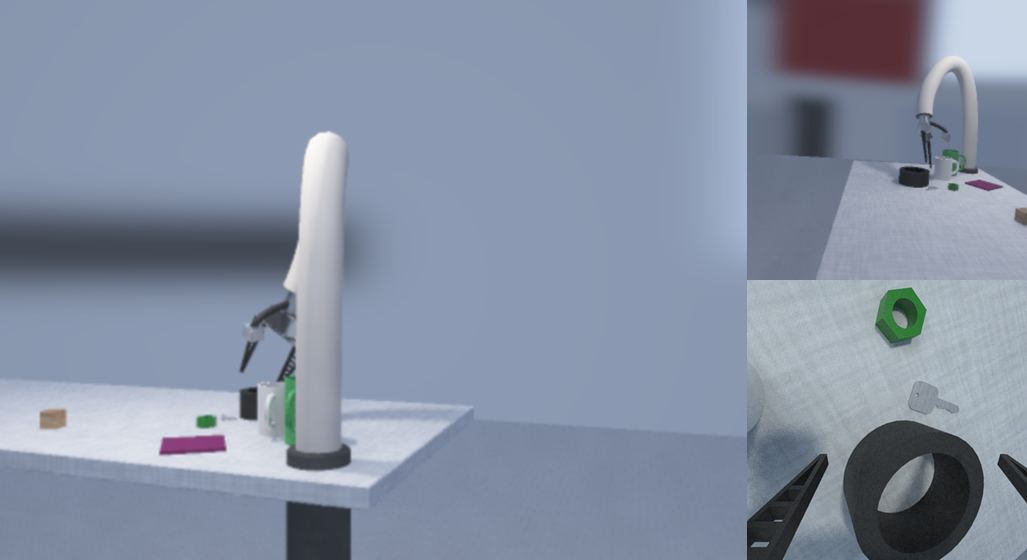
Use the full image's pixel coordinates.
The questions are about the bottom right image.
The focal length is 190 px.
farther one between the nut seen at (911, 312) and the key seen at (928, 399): The key.
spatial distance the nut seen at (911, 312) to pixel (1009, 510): 268 millimetres.
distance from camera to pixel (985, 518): 232 millimetres.
